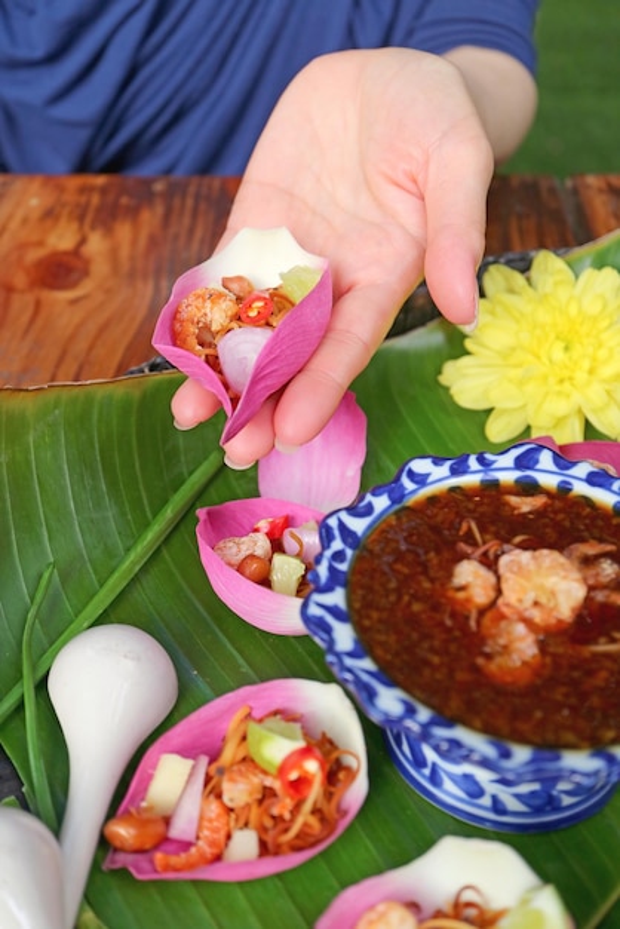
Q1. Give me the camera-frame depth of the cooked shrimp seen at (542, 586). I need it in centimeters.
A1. 48.3

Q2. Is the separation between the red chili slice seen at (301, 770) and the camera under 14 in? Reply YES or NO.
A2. NO.

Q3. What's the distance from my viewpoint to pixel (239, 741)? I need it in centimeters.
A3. 49.6

